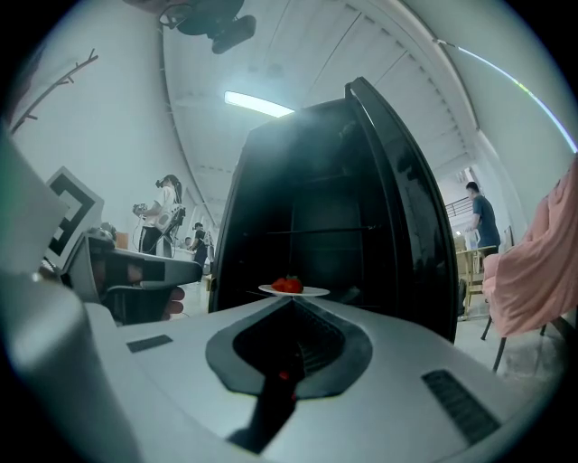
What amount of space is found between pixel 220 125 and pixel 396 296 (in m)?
3.018

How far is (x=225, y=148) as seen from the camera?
2.471 m

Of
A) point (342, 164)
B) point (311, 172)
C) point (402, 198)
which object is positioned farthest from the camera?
point (311, 172)

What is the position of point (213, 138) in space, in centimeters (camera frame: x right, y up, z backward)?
(-156.9, 182.4, -220.1)

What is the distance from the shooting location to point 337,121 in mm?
315

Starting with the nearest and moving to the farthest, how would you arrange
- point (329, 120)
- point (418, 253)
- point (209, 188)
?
point (418, 253)
point (329, 120)
point (209, 188)

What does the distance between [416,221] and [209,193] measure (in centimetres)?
521.6

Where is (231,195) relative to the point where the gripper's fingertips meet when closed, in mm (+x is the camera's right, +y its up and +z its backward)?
(-145, 140, -214)

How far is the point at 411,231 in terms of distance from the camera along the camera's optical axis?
0.121 meters

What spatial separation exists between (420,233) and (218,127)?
9.949 feet

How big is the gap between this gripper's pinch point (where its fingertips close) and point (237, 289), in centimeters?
23.7

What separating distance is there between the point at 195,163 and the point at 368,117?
155.22 inches

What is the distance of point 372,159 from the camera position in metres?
0.219

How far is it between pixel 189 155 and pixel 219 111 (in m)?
1.529

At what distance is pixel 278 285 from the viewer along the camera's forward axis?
0.253 m

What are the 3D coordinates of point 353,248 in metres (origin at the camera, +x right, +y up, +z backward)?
(0.212, -0.061, -0.451)

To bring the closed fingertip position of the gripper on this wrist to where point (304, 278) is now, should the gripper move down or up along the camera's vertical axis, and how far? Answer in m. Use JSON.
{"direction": "down", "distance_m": 0.126}

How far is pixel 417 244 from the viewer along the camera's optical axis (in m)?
0.113

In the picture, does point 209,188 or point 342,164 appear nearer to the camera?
point 342,164

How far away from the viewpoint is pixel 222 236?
0.948 feet

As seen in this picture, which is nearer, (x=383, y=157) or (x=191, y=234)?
(x=383, y=157)

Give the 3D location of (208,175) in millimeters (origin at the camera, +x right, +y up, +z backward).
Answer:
(-2344, 1520, -3309)

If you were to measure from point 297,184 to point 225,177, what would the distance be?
11.758 feet

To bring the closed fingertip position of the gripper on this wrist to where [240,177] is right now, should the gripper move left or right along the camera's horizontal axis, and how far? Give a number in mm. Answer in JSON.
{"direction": "left", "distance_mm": 128}

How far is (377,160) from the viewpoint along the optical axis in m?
0.193

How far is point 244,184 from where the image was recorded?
0.342m

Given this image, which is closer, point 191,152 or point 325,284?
point 325,284
